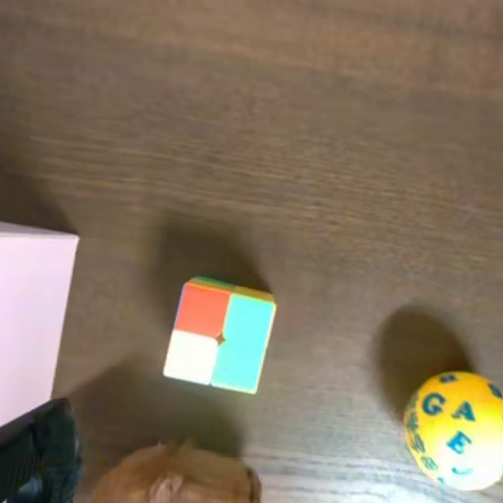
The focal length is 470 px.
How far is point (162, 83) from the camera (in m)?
0.29
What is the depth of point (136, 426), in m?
0.29
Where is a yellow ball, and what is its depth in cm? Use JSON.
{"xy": [457, 420], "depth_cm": 25.1}
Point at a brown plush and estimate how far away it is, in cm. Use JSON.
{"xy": [172, 479], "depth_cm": 23.5}
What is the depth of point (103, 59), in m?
0.28
